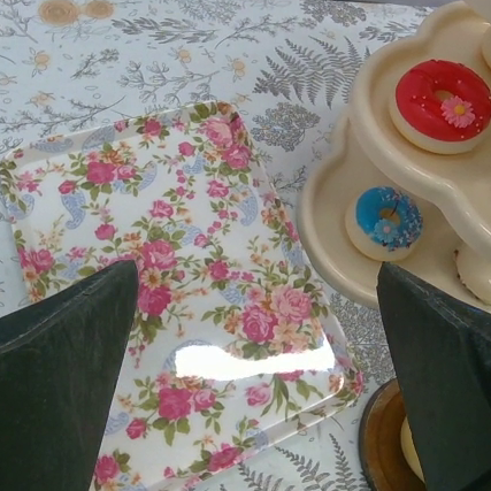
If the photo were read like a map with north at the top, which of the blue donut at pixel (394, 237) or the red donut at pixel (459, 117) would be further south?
The blue donut.
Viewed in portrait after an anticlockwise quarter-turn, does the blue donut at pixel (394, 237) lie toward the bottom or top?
Top.
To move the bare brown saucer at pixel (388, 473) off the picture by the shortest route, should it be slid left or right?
Right.
